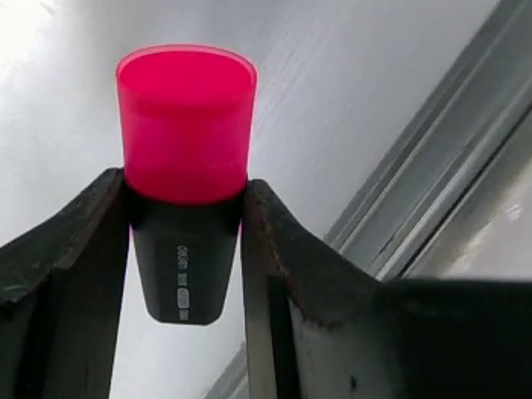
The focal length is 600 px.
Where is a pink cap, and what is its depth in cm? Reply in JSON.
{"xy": [186, 96], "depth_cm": 11.5}
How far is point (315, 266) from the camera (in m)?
0.087
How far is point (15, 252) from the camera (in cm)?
9.2
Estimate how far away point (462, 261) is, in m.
0.295
